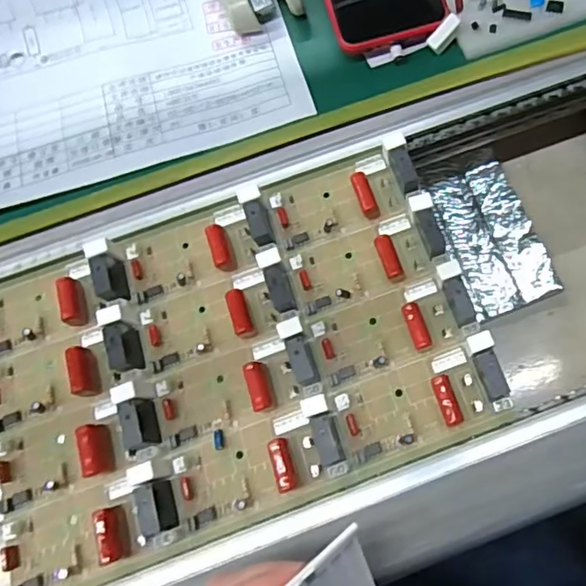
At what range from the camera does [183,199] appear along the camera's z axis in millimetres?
377

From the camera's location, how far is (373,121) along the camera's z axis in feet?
1.18

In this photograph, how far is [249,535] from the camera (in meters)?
0.32

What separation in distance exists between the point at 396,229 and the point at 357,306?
2.10 inches

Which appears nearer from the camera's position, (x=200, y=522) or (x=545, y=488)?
(x=545, y=488)

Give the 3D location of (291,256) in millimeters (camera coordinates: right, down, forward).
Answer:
(2, -24, 354)

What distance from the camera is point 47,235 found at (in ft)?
1.26

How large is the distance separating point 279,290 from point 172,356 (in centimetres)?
7.7

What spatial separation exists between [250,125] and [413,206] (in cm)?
12.3

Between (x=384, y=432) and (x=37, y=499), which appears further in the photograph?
(x=37, y=499)

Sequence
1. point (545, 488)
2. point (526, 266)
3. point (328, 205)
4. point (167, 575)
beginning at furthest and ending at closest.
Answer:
point (526, 266) → point (328, 205) → point (167, 575) → point (545, 488)

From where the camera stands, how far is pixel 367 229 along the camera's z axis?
0.35 m

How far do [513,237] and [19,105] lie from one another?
0.36 m

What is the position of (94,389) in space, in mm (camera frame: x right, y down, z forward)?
(-111, 53, 363)

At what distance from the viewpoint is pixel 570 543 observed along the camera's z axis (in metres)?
0.44

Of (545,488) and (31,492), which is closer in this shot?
(545,488)

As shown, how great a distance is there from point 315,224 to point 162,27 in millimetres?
186

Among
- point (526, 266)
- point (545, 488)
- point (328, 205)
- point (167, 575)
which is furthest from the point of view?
point (526, 266)

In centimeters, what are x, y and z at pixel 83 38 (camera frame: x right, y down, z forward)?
(-14.2, -18.0, 40.7)

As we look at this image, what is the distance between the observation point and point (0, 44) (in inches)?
16.33

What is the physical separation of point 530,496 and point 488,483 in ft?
0.08

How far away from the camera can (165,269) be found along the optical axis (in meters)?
0.37

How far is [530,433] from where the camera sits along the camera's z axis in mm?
296
